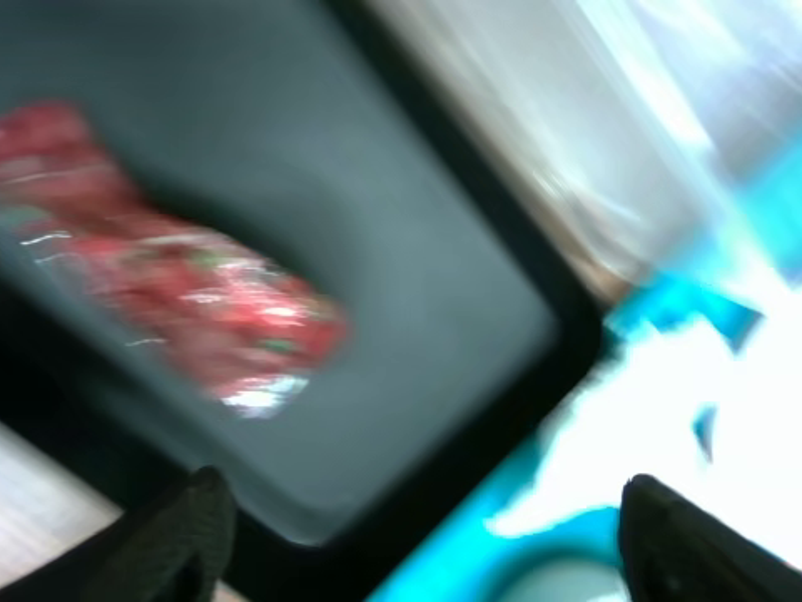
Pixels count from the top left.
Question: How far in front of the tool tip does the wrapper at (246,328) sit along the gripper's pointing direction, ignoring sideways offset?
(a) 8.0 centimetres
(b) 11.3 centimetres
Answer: (b)

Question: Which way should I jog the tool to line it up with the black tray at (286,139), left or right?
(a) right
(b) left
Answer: (b)

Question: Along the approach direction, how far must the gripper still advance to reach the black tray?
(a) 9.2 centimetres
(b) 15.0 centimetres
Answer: (b)

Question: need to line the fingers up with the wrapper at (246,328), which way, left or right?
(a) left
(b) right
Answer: (a)

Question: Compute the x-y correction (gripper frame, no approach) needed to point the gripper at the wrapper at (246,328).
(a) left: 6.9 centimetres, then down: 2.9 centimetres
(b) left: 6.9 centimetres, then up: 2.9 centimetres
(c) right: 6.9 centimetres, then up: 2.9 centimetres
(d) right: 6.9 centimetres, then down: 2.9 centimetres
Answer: (a)

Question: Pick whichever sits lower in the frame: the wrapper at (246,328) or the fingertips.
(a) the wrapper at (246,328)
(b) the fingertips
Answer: (b)

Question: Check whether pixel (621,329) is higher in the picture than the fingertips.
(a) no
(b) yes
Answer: (b)

